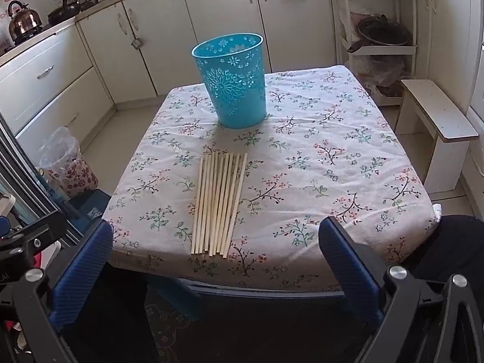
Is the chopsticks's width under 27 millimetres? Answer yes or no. no
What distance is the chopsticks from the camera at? roughly 363 millimetres
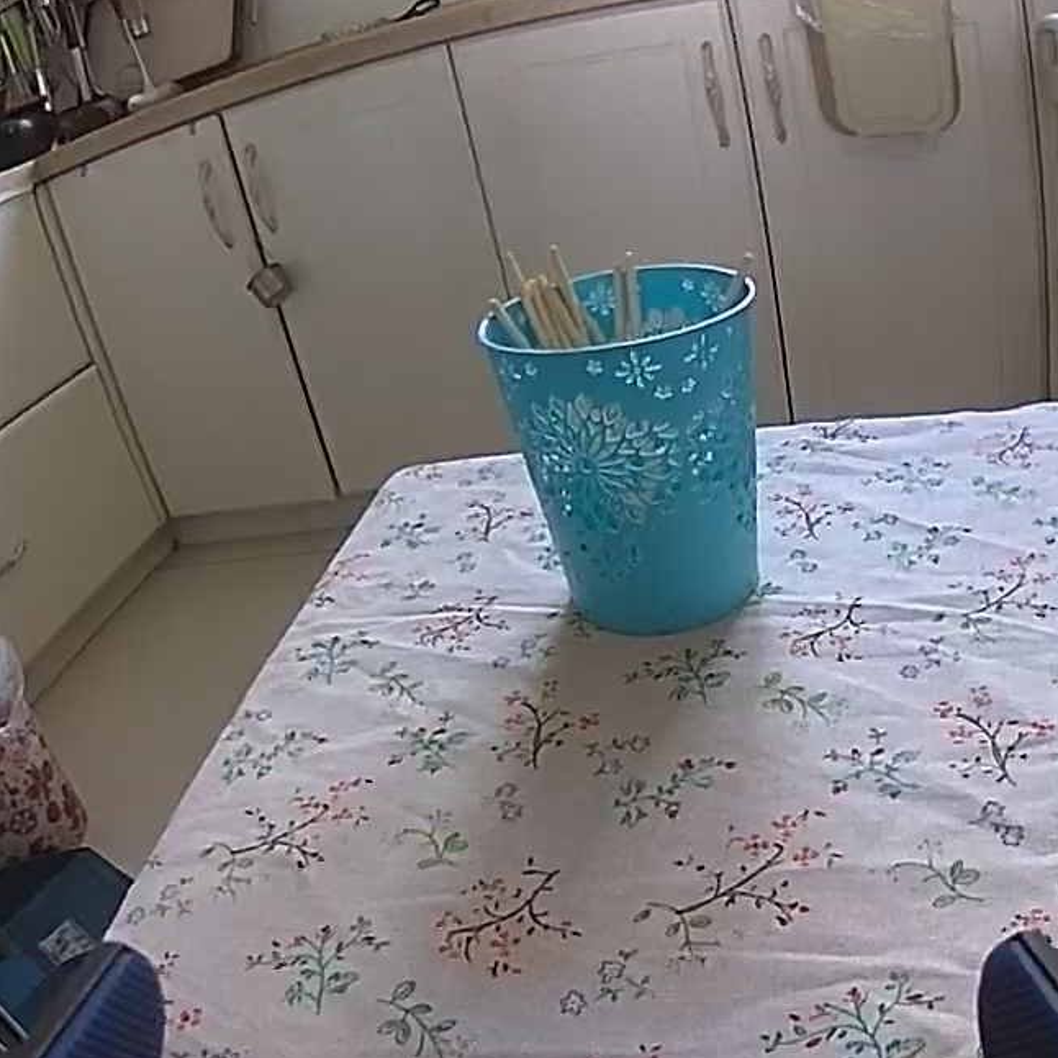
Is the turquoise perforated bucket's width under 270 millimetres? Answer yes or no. yes
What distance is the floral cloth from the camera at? roughly 392 millimetres
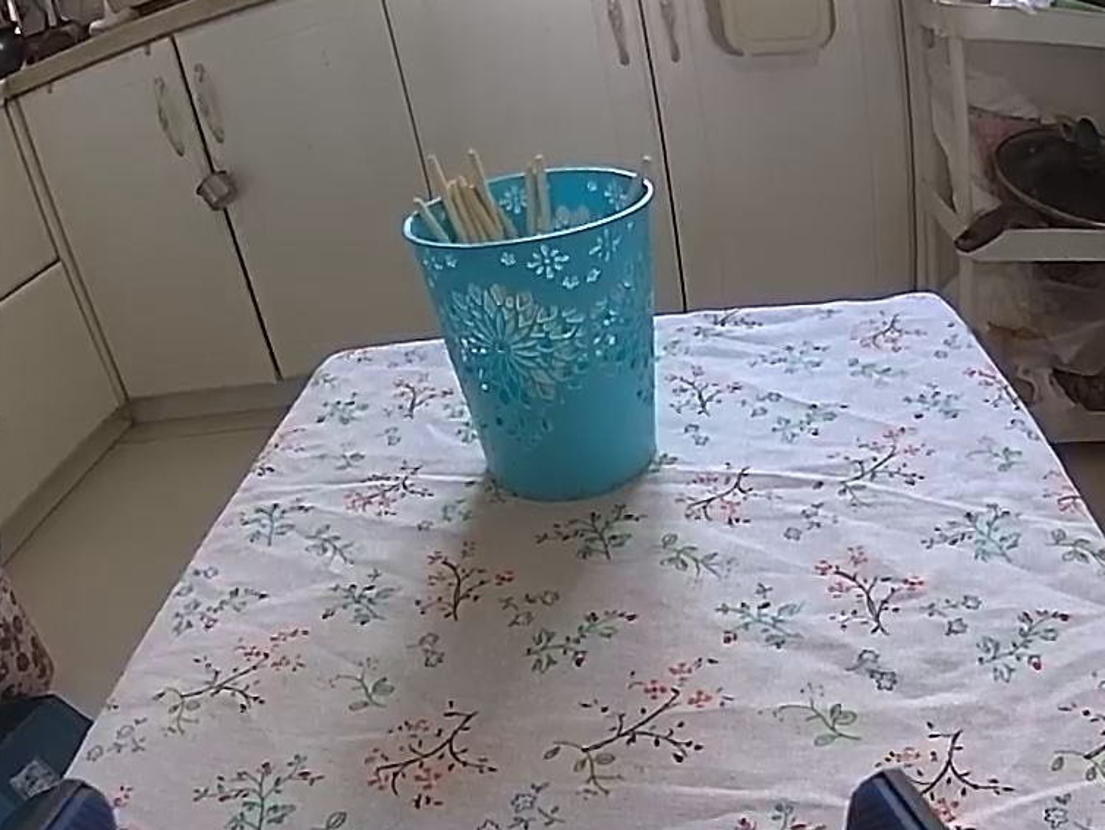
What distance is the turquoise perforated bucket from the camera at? roughly 436 millimetres
